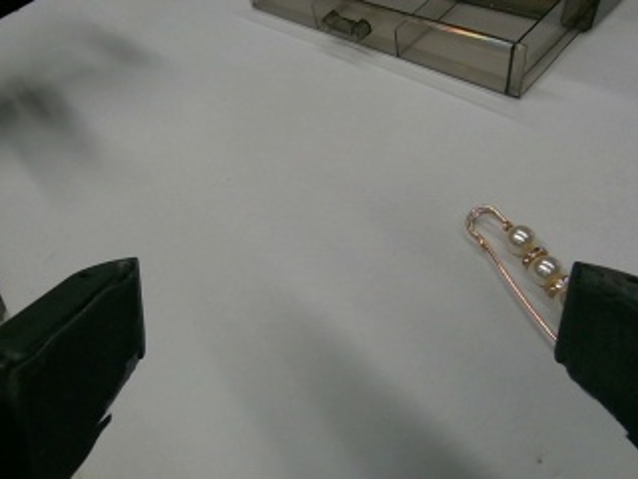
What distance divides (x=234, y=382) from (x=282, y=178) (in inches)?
4.17

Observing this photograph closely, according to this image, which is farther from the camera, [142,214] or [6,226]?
[6,226]

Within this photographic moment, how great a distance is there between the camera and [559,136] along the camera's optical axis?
0.201 metres

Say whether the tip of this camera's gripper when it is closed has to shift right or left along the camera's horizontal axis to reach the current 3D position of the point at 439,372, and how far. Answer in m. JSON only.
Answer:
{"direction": "right", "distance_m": 0.038}

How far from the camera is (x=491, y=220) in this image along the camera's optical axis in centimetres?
18.5

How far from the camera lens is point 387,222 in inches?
7.72

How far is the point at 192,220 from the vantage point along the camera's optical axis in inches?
8.86

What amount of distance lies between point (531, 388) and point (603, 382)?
0.072 m

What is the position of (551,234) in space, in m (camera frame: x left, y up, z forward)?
(-0.092, 0.002, 0.175)

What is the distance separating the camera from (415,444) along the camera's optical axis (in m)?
0.144

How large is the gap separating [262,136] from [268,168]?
0.027 metres

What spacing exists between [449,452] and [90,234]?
8.22 inches

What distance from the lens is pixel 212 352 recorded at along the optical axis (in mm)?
179

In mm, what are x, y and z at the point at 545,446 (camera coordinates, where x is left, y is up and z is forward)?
(-70, -64, 136)

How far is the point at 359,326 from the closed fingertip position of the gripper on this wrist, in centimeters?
6.5

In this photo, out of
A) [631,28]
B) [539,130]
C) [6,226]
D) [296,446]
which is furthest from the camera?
[6,226]

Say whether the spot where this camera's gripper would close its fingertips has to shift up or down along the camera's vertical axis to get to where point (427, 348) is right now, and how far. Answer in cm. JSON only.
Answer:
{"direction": "down", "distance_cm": 3.1}

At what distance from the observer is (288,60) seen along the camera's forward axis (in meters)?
0.288

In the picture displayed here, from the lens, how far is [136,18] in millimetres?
384

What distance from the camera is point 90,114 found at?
310mm

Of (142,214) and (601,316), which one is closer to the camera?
(601,316)

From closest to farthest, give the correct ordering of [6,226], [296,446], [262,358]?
[296,446] < [262,358] < [6,226]

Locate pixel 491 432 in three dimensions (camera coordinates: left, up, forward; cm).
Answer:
(-5.6, -6.2, 14.1)

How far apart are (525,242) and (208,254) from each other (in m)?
0.140

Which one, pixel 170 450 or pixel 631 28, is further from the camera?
pixel 631 28

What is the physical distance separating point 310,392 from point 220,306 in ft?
0.189

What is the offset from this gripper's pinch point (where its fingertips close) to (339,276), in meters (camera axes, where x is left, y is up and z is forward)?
(-0.004, -0.007, 0.073)
